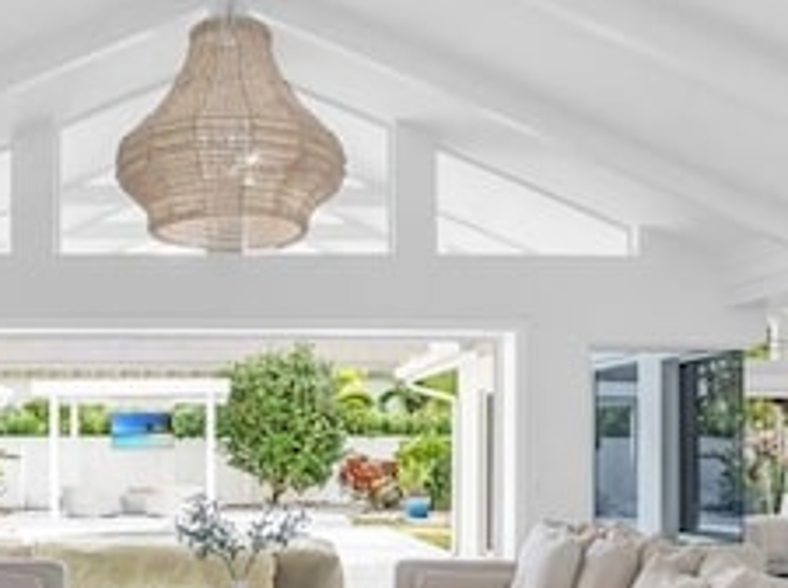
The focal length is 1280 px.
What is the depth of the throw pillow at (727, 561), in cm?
443.0
